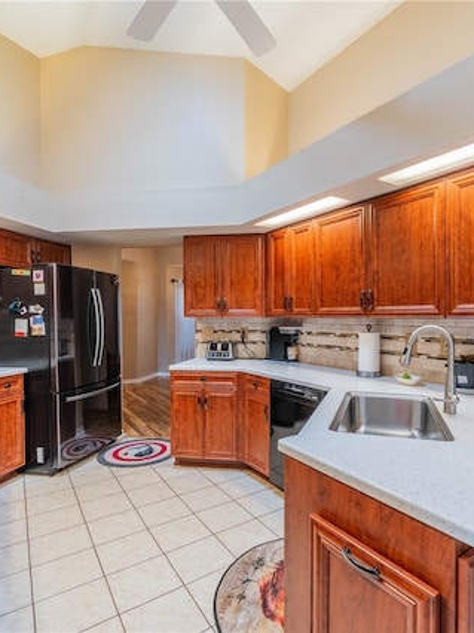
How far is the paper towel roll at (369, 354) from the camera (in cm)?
265.6
